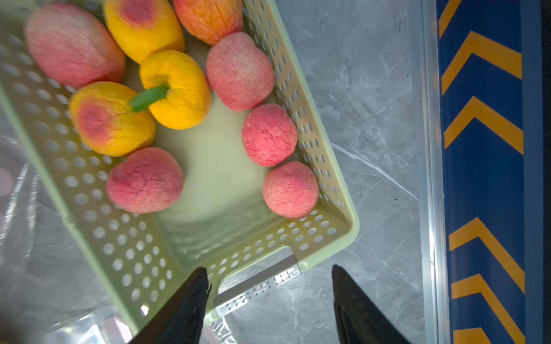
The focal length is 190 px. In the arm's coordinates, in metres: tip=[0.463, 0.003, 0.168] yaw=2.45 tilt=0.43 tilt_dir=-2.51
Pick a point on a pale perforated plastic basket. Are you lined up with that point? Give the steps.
Pale perforated plastic basket: pixel (219, 231)
Where the gripper would land: (257, 206)
Error right in the image ≈ -0.047 m
Error up in the image ≈ -0.029 m
Image right, in the arm's axes = (cos(yaw), sin(yaw)) = (cos(2.45), sin(2.45)) = (-0.770, 0.638)
Image up, in the arm's axes = (-sin(yaw), cos(yaw)) = (-0.638, -0.770)
Move = error right × image right + error up × image up = -0.047 × (-0.770, 0.638) + (-0.029) × (-0.638, -0.770) = (0.055, -0.008) m
Target = tip + move = (0.463, 0.003) + (0.055, -0.008) = (0.518, -0.005) m
Distance to move = √(0.055² + (-0.008)²) = 0.056 m
Lined up (within 0.02 m)? 0.056 ≥ 0.02, so no
